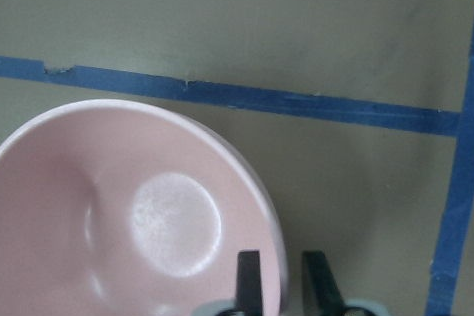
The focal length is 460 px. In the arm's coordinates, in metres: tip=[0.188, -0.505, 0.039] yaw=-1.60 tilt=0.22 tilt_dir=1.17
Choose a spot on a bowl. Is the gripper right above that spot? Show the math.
Bowl: at (114, 212)
Going straight down, the gripper lands at: (280, 281)
Gap right in the image ≈ -0.079 m
Gap up in the image ≈ 0.015 m
Image right, in the arm's axes = (cos(yaw), sin(yaw)) = (cos(-1.60), sin(-1.60)) = (-0.029, -1.000)
Image up, in the arm's axes = (-sin(yaw), cos(yaw)) = (1.000, -0.029)
Move = gap right × image right + gap up × image up = -0.079 × (-0.029, -1.000) + 0.015 × (1.000, -0.029) = (0.017, 0.079) m
New position = tip + move = (0.188, -0.505) + (0.017, 0.079) = (0.205, -0.426) m
Length of the move = √(0.017² + 0.079²) = 0.081 m
Lined up (within 0.02 m)? 0.081 ≥ 0.02, so no
